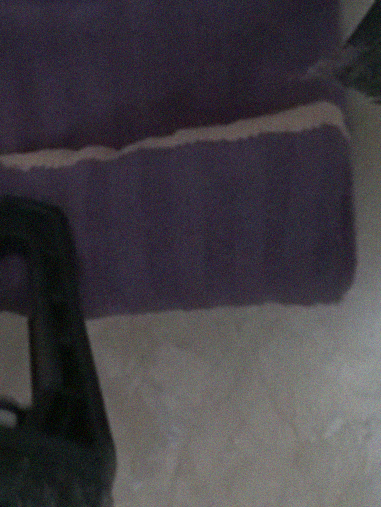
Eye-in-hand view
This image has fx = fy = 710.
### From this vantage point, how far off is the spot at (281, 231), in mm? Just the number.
152

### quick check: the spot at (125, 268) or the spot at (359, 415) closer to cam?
spot at (125, 268)

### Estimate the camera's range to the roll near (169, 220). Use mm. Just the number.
154

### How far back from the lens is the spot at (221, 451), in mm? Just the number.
199

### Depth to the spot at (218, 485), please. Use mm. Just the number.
202

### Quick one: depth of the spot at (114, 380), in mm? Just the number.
201

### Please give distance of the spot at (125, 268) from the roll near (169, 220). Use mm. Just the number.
15

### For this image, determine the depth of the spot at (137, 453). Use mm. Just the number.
205

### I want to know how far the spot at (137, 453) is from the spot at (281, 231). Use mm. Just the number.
90

